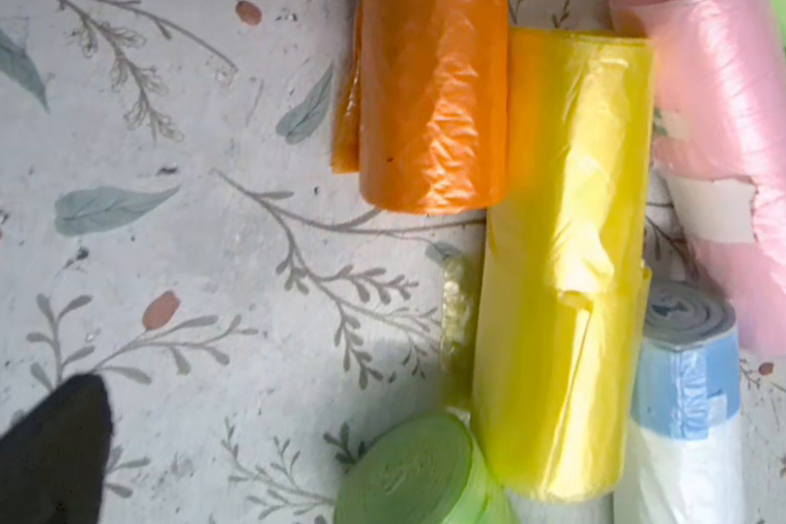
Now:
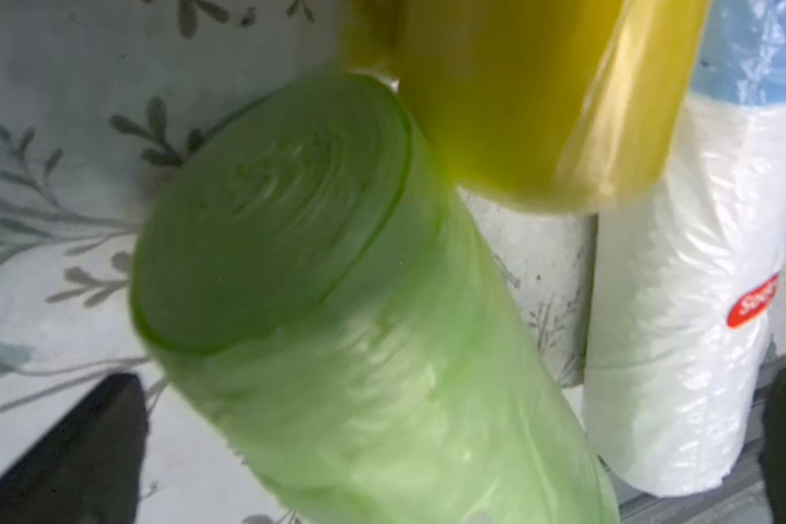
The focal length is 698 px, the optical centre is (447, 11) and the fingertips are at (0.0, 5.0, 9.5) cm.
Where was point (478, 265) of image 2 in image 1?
out of view
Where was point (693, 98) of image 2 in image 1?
[645, 433]
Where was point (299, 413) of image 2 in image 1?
out of view
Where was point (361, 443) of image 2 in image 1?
out of view
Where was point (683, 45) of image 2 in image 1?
[612, 406]
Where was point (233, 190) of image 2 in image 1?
[384, 479]
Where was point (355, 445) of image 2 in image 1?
out of view
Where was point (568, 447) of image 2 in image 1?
out of view
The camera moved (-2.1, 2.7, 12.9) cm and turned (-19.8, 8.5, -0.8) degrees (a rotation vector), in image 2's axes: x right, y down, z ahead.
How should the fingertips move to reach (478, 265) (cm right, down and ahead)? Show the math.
Match in image 1: out of view, so can't triangulate
Depth ~ 11.1 cm
Right of the camera ~ 0.5 cm
Down from the camera ~ 3.8 cm
Offset = (right, down, depth) - fingertips = (0.5, 3.8, 11.1) - (0.0, 5.0, 9.5) = (0.5, -1.2, 1.6) cm
Between the fingers? no
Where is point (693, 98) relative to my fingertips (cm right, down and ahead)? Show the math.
Match in image 1: (645, 433)
Lens distortion: small
With the camera's turn undone = (645, 433) rotated by (19.8, -8.5, 0.8) degrees = (515, 146)
Disparity in x = 515 - 693 = -178 px
Pixels from centre = 515 - 447 = 68 px
Depth = (focal length * move right - pixels from centre * move ahead) / disparity = (698 * (-2.1) - 68 * 12.9) / (-178) = (-1465.8 - 877.2) / (-178) = -2343 / (-178) = 13.2 cm
Right of the camera ~ 4.6 cm
Down from the camera ~ 1.5 cm
Offset = (right, down, depth) - fingertips = (4.6, 1.5, 13.2) - (0.0, 5.0, 9.5) = (4.6, -3.5, 3.7) cm
Between the fingers? no
